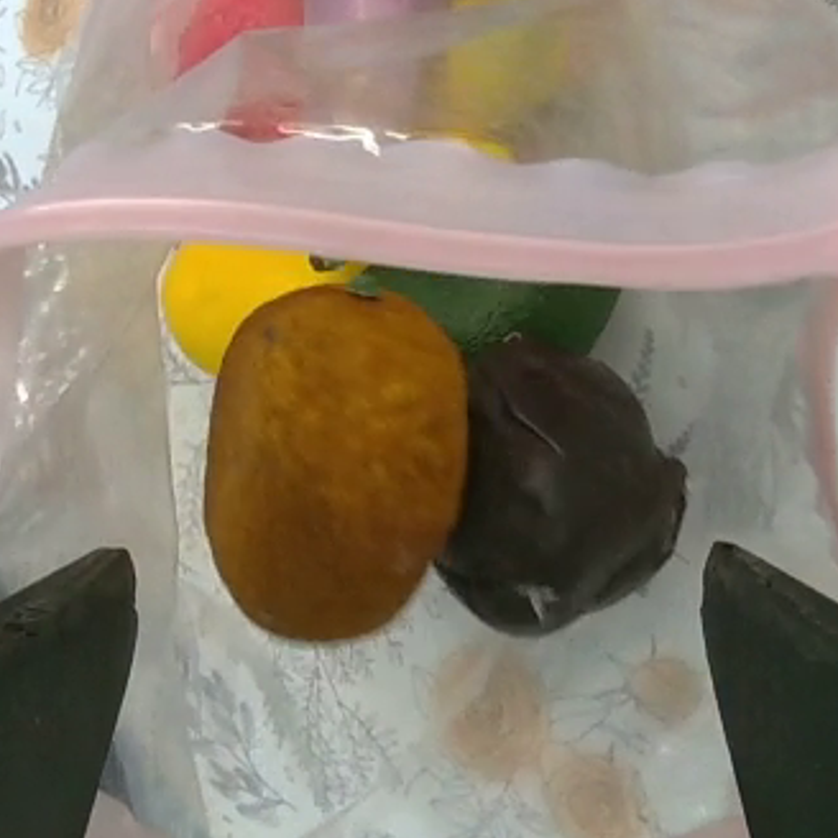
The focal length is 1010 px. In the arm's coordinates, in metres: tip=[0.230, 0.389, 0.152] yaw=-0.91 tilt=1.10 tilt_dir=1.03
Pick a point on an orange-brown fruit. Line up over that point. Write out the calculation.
Orange-brown fruit: pixel (338, 407)
Where the gripper would land: (596, 570)
Error right in the image ≈ -0.022 m
Error up in the image ≈ 0.027 m
Image right, in the arm's axes = (cos(yaw), sin(yaw)) = (cos(-0.91), sin(-0.91)) = (0.614, -0.790)
Image up, in the arm's axes = (-sin(yaw), cos(yaw)) = (0.790, 0.614)
Move = error right · image right + error up · image up = -0.022 · (0.614, -0.790) + 0.027 · (0.790, 0.614) = (0.008, 0.034) m
Goal = tip + move = (0.230, 0.389) + (0.008, 0.034) = (0.238, 0.423) m
Length of the move = √(0.008² + 0.034²) = 0.035 m
Lined up before the move (within 0.02 m)? 0.035 ≥ 0.02, so no
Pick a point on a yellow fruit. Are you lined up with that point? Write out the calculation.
Yellow fruit: pixel (213, 282)
Where the gripper would land: (596, 570)
Error right in the image ≈ -0.118 m
Error up in the image ≈ 0.078 m
Image right, in the arm's axes = (cos(yaw), sin(yaw)) = (cos(-0.91), sin(-0.91)) = (0.614, -0.790)
Image up, in the arm's axes = (-sin(yaw), cos(yaw)) = (0.790, 0.614)
Move = error right · image right + error up · image up = -0.118 · (0.614, -0.790) + 0.078 · (0.790, 0.614) = (-0.011, 0.141) m
Goal = tip + move = (0.230, 0.389) + (-0.011, 0.141) = (0.219, 0.530) m
Length of the move = √((-0.011)² + 0.141²) = 0.141 m
Lined up (within 0.02 m)? 0.141 ≥ 0.02, so no
